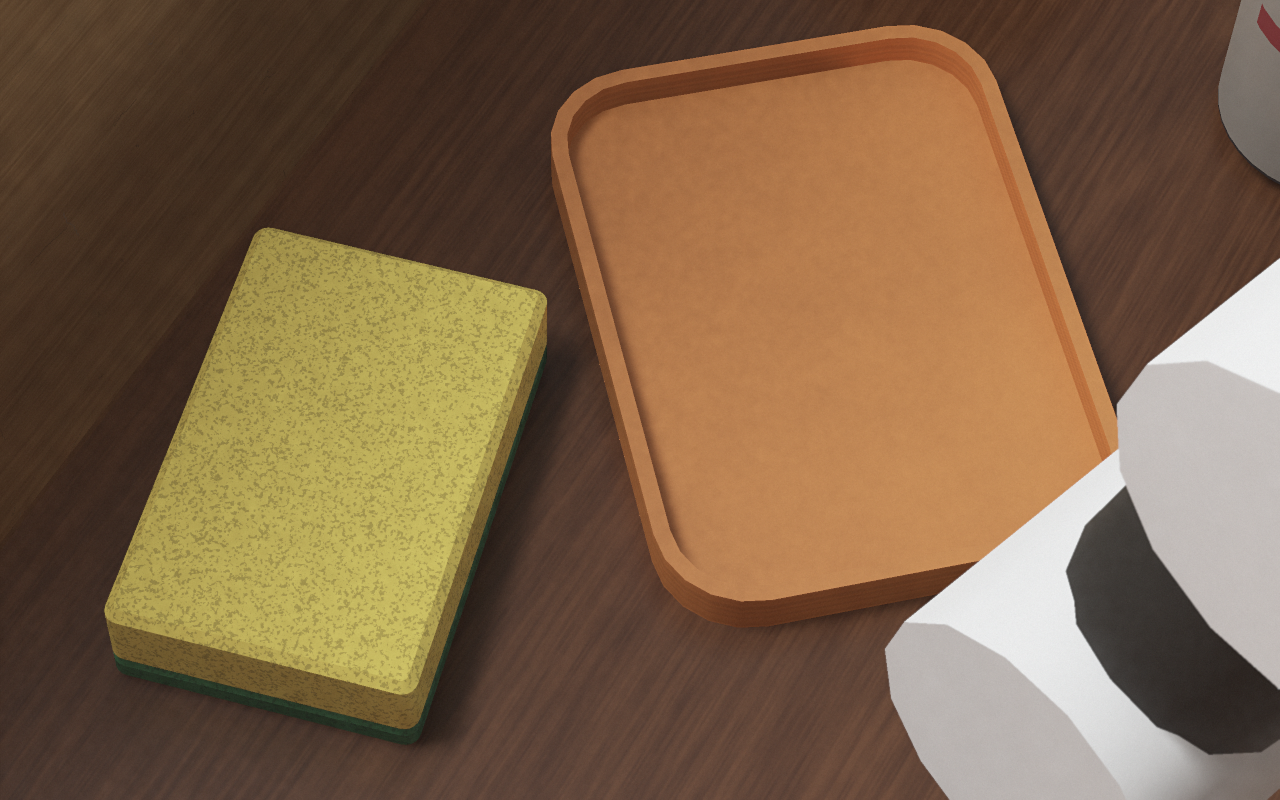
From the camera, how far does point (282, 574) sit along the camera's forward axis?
695 millimetres

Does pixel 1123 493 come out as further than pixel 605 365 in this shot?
No

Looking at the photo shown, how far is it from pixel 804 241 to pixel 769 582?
8.8cm

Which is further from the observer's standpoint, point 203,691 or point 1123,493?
point 203,691

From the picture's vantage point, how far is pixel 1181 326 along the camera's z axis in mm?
763

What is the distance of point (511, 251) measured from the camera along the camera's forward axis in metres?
0.770

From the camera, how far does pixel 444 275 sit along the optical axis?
0.735 metres

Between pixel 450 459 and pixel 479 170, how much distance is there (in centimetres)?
9.6

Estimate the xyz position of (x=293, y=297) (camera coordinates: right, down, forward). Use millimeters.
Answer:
(-74, -22, 731)

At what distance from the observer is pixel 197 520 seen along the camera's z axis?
701 millimetres

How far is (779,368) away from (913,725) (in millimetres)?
216

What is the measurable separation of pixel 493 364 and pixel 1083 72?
0.170m

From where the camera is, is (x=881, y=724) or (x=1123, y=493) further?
(x=881, y=724)

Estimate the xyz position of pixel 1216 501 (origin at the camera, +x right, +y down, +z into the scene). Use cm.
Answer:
(7.2, 1.3, 42.9)

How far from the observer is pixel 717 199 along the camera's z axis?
775 millimetres

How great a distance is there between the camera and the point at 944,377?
751 mm

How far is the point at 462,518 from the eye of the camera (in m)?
0.703
